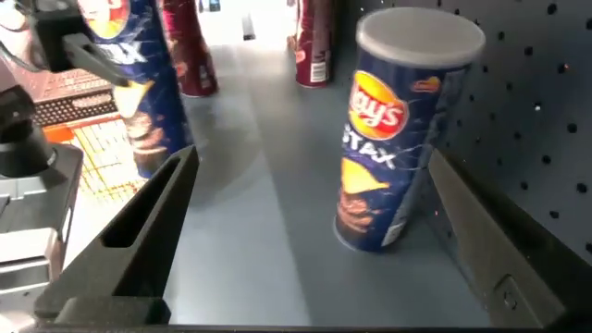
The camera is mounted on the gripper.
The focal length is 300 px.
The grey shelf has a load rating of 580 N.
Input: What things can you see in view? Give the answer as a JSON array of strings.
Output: ["blue Lay's Stax canisters", "dark red canisters", "grey shelf", "perforated panel", "orange wire basket", "black gripper fingers"]
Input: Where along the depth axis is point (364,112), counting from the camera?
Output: about 20.4 centimeters
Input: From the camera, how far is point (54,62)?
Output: about 28.0 centimeters
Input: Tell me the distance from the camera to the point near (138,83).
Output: about 25.1 centimeters
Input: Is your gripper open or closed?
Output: Your gripper is open.
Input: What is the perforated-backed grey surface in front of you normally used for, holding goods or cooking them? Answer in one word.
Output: Holding
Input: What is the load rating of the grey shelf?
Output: 580 N
